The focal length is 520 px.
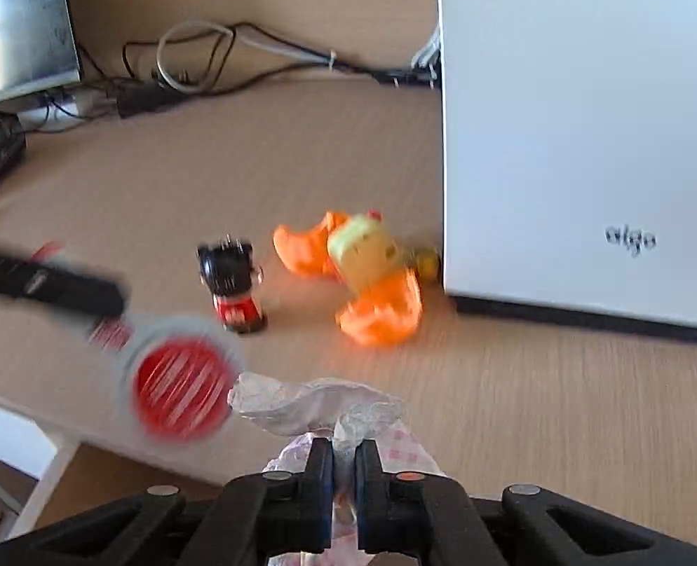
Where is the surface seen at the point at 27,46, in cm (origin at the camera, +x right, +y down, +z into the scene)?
(-45.8, -35.4, 60.0)

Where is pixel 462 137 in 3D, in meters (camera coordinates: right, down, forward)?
(0.055, -0.071, 0.245)

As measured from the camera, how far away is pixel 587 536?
0.229ft

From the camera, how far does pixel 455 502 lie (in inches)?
3.15

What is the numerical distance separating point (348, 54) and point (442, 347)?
494 mm

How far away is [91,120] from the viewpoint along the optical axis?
717 mm

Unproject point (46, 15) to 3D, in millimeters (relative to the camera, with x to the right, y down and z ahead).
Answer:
(-407, -378, 564)

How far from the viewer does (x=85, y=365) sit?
32.4 cm

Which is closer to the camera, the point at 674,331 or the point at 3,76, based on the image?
the point at 674,331

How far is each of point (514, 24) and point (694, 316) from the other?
0.644ft

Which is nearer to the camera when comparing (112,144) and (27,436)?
(27,436)

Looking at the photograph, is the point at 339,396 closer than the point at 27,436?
Yes

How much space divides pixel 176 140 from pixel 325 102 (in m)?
0.186

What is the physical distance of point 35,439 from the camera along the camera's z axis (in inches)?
12.75

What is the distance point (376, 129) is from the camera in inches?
21.33

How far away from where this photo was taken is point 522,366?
0.285 m

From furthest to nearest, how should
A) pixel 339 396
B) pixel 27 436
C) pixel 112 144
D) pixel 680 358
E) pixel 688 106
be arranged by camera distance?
1. pixel 112 144
2. pixel 27 436
3. pixel 680 358
4. pixel 688 106
5. pixel 339 396

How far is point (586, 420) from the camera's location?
0.825ft

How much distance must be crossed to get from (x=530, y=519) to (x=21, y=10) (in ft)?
2.685

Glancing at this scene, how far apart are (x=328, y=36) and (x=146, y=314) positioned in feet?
1.535

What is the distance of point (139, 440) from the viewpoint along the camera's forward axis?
0.273m

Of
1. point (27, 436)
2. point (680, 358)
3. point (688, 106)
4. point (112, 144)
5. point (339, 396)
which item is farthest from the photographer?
point (112, 144)

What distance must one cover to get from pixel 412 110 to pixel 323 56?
17.6 cm
